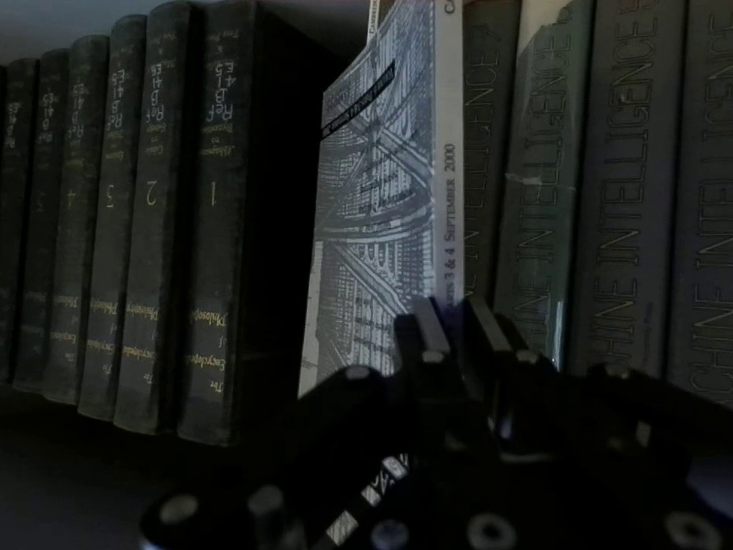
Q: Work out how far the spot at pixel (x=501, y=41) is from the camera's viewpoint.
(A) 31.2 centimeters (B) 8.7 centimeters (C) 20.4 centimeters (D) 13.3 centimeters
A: A
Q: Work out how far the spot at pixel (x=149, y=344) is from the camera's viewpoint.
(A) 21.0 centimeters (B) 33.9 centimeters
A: B
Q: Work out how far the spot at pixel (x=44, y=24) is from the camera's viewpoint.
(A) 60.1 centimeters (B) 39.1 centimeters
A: B
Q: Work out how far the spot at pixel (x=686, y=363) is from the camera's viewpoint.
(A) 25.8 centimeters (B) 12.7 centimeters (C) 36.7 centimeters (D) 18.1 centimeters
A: A
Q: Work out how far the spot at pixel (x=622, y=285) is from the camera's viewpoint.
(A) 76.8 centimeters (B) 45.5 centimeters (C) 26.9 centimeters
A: C
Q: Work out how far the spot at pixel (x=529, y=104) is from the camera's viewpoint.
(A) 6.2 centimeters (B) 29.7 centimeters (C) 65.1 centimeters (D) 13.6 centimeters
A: B
